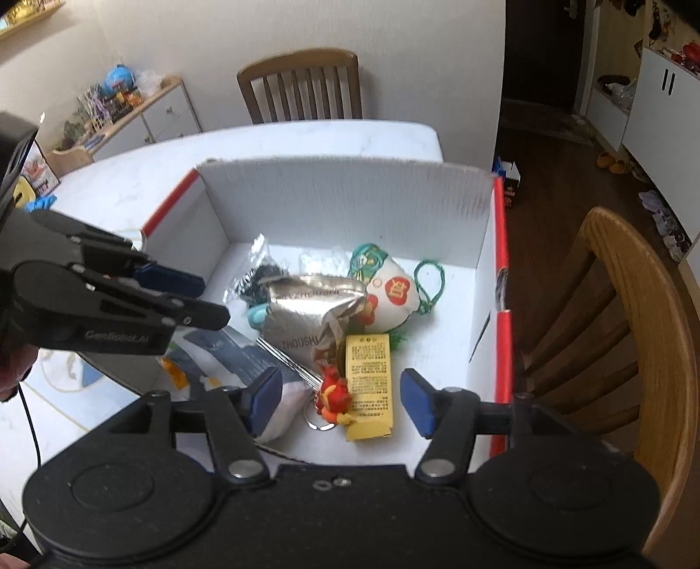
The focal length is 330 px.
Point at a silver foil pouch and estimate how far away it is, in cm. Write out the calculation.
Position in the image: (309, 309)
Edge pixels: (306, 366), (319, 274)
Size in pixels = sqrt((319 - 306)**2 + (366 - 274)**2) = 93 px
Actual size ~ 6.6 cm
Distance from the camera = focal length * actual size / size in pixels = 330 * 6.6 / 93 = 23.4 cm
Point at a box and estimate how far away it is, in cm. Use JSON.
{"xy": [419, 210], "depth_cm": 26.3}
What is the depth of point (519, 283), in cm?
116.4
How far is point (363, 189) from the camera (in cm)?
26.3
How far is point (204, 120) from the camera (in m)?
1.236
